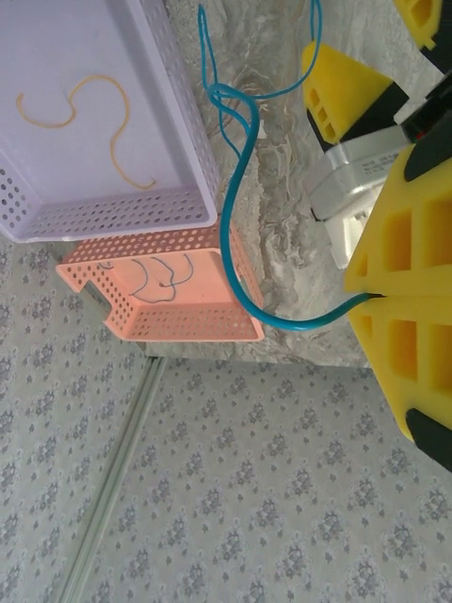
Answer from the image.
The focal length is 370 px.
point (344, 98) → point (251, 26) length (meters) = 0.173
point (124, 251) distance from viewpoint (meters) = 0.531
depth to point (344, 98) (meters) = 0.234
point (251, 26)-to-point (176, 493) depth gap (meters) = 0.426
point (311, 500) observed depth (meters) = 0.685
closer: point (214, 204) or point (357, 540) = point (214, 204)
